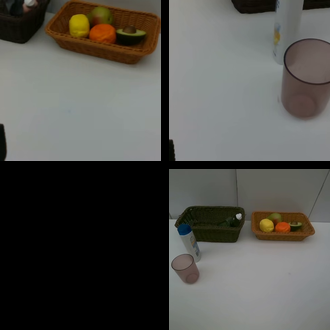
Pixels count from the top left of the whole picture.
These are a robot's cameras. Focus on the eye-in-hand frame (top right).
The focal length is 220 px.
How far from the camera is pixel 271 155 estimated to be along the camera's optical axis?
293mm

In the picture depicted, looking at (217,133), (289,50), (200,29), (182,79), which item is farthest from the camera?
(200,29)

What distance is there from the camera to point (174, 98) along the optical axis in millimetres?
337

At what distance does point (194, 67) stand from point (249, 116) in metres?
0.128

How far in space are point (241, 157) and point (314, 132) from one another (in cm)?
10.6

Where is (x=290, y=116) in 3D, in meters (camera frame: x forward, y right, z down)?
(0.322, 0.059, 0.052)

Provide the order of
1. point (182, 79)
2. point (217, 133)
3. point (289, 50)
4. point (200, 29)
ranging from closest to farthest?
point (289, 50) → point (217, 133) → point (182, 79) → point (200, 29)

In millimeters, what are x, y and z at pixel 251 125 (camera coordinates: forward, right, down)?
(315, 3, 64)

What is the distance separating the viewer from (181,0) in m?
0.464

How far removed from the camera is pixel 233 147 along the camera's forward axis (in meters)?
0.298

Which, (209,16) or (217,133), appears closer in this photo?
(217,133)

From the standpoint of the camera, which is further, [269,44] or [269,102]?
[269,44]

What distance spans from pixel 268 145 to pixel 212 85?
127 millimetres

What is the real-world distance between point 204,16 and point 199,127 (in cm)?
23.4

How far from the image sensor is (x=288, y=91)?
0.277 m

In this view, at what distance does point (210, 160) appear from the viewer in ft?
0.948

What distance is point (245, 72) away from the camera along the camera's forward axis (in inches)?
14.40

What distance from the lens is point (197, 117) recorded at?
1.052ft

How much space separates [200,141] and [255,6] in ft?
0.894

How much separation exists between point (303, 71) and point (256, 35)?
0.139 meters

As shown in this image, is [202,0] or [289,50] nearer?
[289,50]

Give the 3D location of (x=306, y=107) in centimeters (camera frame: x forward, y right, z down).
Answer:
(28.4, 7.3, 3.5)

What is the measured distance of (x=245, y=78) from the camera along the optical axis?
14.10 inches
